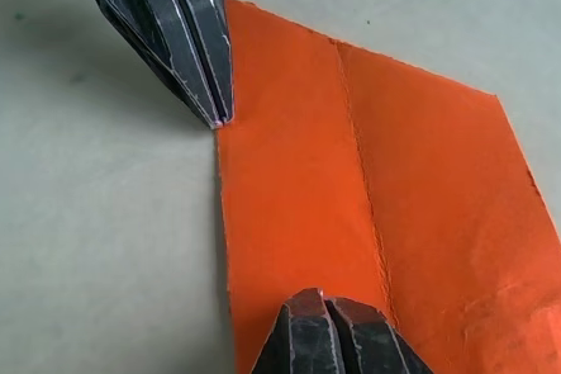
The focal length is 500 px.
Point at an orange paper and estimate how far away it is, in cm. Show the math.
Pixel: (378, 185)
Endpoints: (226, 232), (545, 208)
Size in pixels = sqrt((545 - 226)**2 + (232 - 208)**2) = 320 px
Actual size ~ 8.0 cm
Depth = focal length * actual size / size in pixels = 500 * 8.0 / 320 = 12.5 cm
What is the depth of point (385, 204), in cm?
12.3
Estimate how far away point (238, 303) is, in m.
0.118
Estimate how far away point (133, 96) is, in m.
0.146
